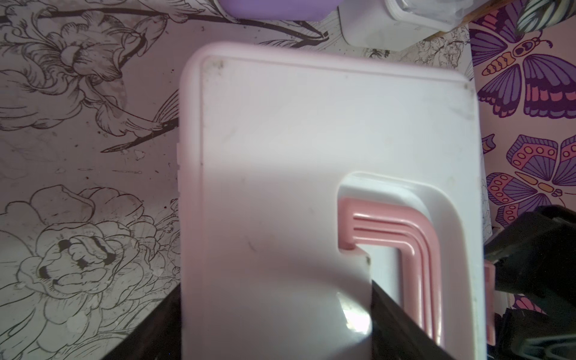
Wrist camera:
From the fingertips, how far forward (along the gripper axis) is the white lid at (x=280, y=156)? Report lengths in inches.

0.3 inches

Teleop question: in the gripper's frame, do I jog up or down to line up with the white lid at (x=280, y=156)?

up

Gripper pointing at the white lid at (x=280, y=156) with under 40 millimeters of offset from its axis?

no

